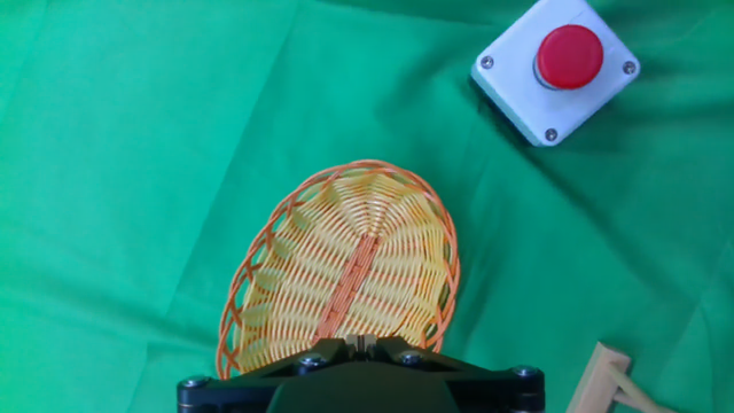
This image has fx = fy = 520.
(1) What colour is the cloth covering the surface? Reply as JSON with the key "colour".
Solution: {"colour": "green"}
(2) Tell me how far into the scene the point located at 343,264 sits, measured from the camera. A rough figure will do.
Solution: That's 15 inches.
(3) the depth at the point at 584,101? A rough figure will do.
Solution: The point at 584,101 sits about 12 inches away.
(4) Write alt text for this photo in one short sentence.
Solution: A robot gripper hovers over a woven basket, with a push button box nearby and part of a wooden object in the corner.
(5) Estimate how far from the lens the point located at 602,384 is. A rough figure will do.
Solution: It's roughly 15 inches from the lens.
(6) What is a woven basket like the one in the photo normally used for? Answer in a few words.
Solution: Holding or serving bread or fruit
